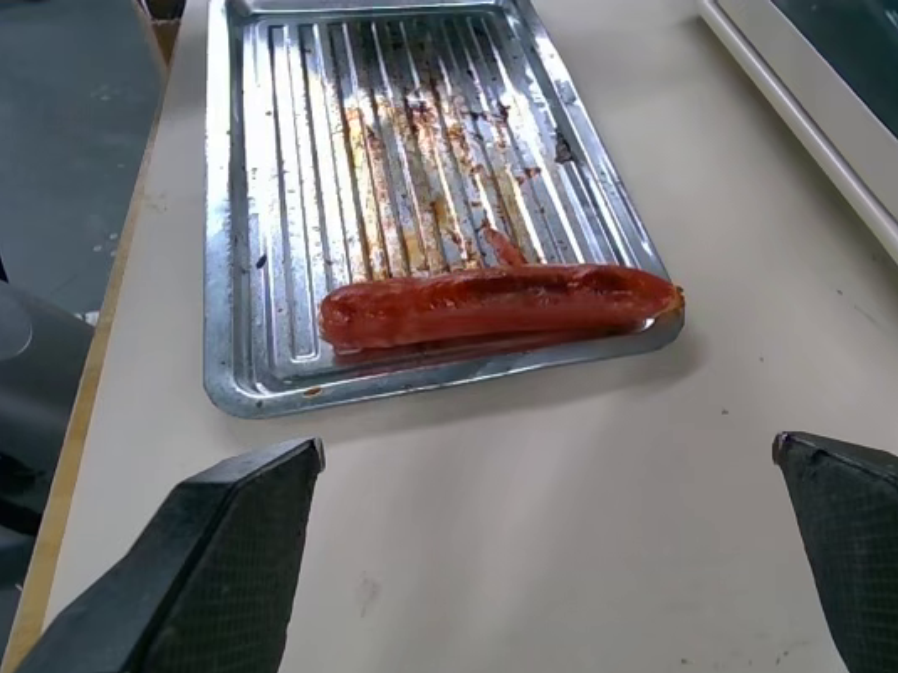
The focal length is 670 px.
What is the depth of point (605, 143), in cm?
29.5
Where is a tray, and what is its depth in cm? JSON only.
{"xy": [378, 130], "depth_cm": 27.3}
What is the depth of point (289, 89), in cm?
28.5
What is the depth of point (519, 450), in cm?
19.1
